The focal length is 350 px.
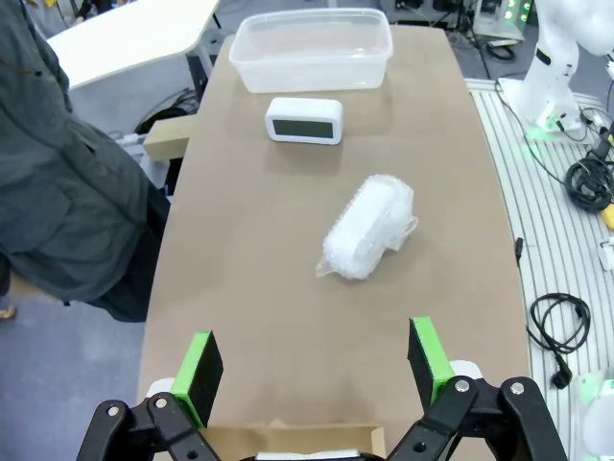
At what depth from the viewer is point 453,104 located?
2.153ft

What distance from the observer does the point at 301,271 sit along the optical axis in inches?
20.91

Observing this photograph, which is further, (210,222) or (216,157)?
(216,157)

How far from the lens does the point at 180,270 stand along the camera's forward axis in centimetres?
55.0

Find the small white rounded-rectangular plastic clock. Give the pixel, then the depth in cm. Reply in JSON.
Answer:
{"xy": [304, 119], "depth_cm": 58.3}

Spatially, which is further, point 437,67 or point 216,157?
point 437,67

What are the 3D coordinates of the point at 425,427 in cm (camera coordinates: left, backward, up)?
(-3.0, -7.7, -4.9)

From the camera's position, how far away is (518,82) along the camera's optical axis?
842mm

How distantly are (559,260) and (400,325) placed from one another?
0.441 meters

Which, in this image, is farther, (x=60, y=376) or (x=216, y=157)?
(x=60, y=376)

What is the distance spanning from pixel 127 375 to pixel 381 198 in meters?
1.498

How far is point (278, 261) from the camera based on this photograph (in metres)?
0.541

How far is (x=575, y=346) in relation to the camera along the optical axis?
52.9 centimetres

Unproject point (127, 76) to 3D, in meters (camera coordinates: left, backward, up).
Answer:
(1.438, -2.286, 1.256)

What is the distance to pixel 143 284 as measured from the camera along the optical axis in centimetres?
79.4

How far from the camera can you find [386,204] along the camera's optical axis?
0.472 meters

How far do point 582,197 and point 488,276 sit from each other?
16.53 inches

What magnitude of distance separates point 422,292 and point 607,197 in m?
0.605
